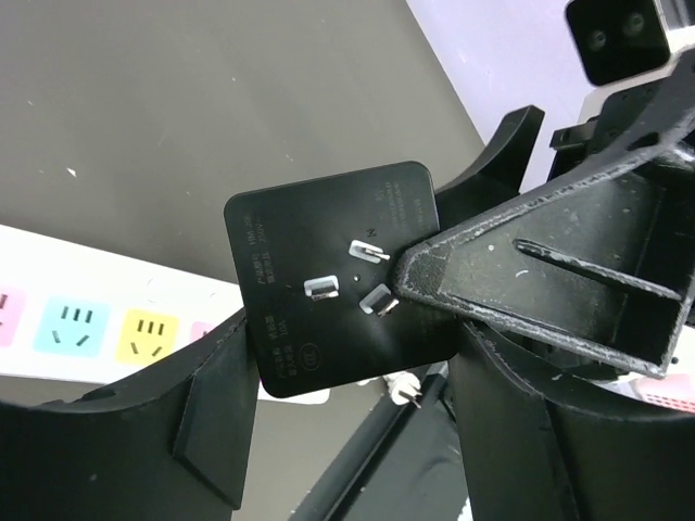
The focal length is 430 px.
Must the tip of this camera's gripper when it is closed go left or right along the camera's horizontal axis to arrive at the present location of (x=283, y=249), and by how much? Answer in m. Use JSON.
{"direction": "left", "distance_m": 0.021}

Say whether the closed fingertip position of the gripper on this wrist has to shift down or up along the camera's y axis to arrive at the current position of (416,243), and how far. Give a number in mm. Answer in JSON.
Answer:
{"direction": "up", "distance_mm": 24}

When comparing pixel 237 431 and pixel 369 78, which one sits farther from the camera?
pixel 369 78

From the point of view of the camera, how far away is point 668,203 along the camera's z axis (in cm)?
12.7

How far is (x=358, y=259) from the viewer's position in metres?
0.122

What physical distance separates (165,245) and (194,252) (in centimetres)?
2.2

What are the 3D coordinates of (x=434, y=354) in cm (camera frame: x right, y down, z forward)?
(2.4, 2.8, 12.6)

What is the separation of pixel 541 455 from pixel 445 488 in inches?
16.41

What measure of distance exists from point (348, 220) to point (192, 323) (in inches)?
8.07

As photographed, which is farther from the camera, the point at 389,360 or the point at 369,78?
the point at 369,78

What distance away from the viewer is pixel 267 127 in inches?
15.79

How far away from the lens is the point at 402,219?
0.122m

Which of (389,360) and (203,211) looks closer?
(389,360)

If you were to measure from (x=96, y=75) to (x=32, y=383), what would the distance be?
22.1 centimetres

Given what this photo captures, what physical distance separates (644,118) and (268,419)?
310 millimetres

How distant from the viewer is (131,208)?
0.308 m

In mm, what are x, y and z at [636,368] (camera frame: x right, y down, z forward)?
(80, 30, 118)

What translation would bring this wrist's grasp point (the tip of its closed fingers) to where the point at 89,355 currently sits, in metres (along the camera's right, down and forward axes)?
(-0.155, 0.036, 0.096)

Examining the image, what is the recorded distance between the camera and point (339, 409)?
379mm

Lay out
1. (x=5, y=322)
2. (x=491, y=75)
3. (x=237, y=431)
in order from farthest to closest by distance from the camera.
1. (x=491, y=75)
2. (x=5, y=322)
3. (x=237, y=431)

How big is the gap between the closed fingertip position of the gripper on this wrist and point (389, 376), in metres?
0.278

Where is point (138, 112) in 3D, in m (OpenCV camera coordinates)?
(-0.167, -0.116, 0.327)

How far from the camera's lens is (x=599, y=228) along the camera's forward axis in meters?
0.125

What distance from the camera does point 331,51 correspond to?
48.3cm

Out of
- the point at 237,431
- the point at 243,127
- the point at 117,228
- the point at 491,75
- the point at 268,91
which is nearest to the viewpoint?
the point at 237,431

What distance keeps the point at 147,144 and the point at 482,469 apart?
326 millimetres

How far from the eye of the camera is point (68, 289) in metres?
0.246
